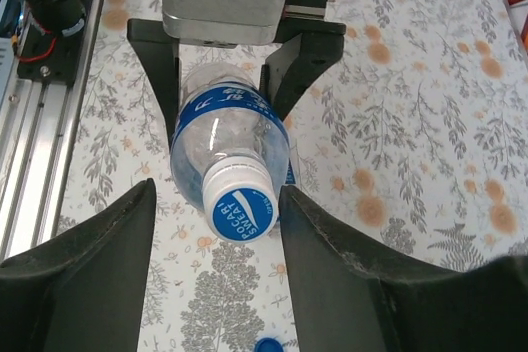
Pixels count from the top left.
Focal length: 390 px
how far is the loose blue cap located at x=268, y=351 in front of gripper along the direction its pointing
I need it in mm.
17 mm

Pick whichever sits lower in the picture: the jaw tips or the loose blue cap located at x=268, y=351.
the loose blue cap located at x=268, y=351

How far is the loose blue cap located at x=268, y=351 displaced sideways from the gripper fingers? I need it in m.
0.051 m to the right

